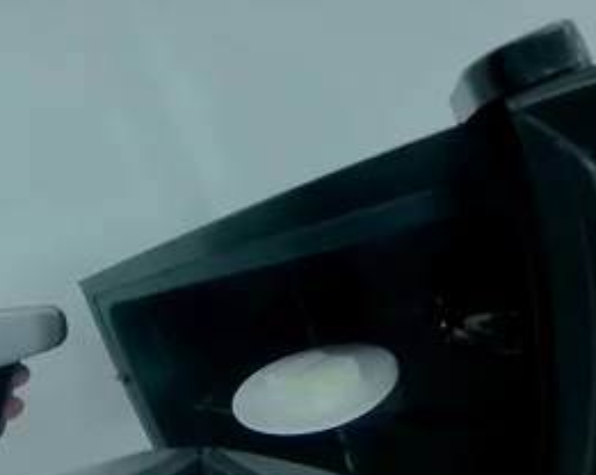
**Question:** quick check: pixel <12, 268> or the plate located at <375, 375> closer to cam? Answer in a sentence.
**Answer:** Pretty sure it's the plate located at <375, 375>.

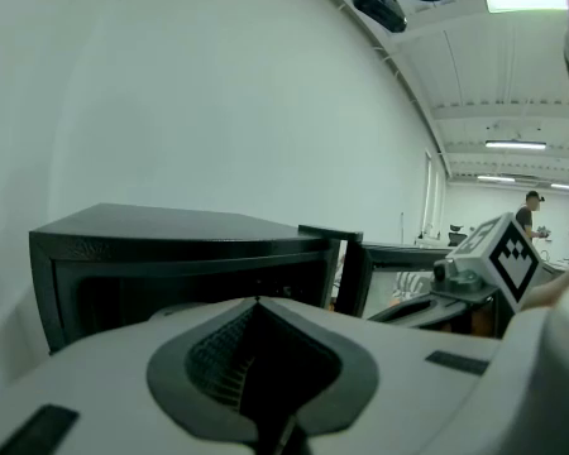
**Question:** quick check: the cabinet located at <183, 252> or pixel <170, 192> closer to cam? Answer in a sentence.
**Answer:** Pretty sure it's the cabinet located at <183, 252>.

